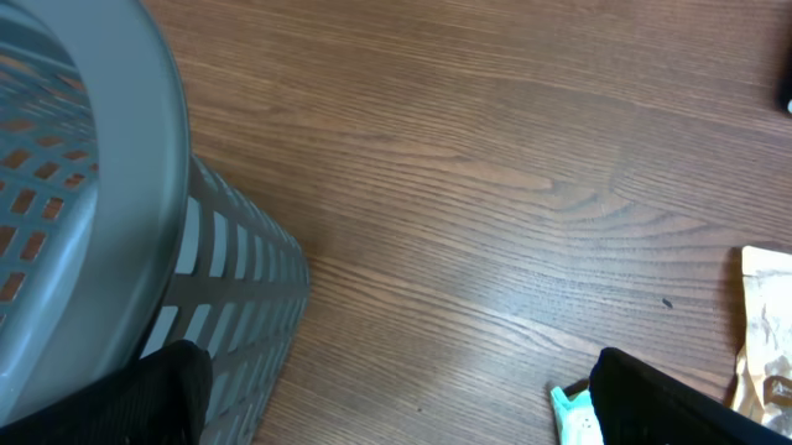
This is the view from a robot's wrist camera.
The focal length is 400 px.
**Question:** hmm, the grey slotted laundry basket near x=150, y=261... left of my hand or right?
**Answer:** left

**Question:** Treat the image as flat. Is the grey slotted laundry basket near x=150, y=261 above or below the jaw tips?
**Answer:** above

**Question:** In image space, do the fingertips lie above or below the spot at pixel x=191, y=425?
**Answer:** above

